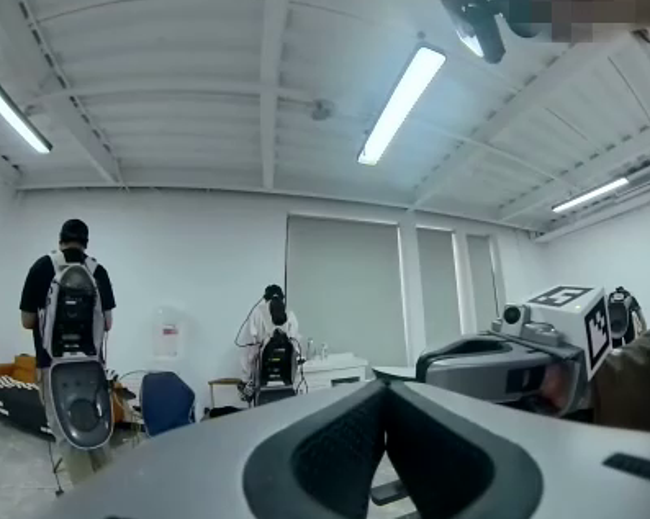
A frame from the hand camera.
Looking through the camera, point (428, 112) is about 6.0 feet away.
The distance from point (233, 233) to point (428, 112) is 8.0 feet.
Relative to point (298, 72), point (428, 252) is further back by 5.7 feet.
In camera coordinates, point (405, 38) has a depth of 4.1 feet.
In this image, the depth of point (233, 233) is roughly 9.7 feet.
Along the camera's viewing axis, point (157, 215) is 9.3 feet out.
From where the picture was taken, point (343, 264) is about 10.3 feet away.
